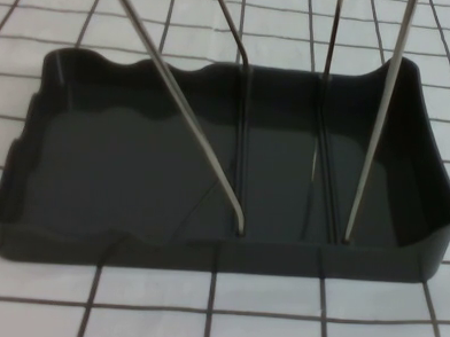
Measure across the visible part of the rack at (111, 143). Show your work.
Actual size: about 21.1 cm
Edges: (35, 97), (421, 97)
Apparent size = 421 - 35 = 386 px
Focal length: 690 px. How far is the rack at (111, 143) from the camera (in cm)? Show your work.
Depth = focal length * actual size / apparent size = 690 * 21.1 / 386 = 37.7 cm
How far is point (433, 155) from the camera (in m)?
0.368
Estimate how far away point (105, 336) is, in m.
0.283
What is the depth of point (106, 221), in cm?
32.6
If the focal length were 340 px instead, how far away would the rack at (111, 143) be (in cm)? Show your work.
Depth = focal length * actual size / apparent size = 340 * 21.1 / 386 = 18.6 cm
